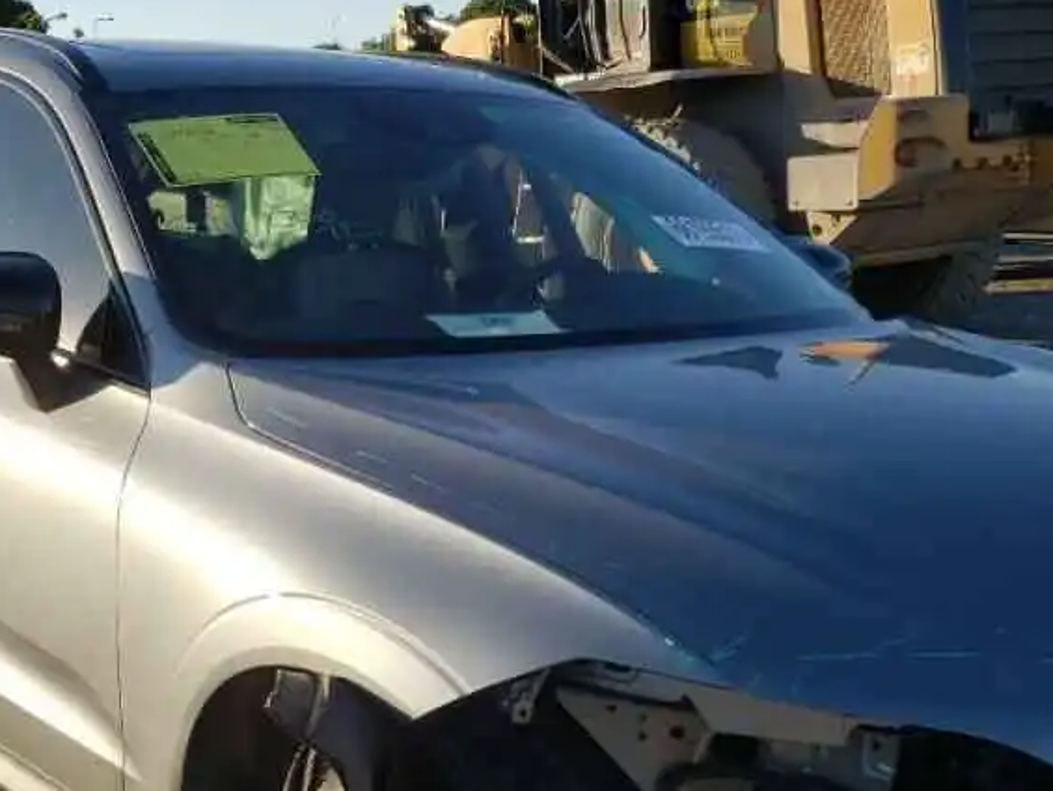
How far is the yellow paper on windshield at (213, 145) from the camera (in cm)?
382.2
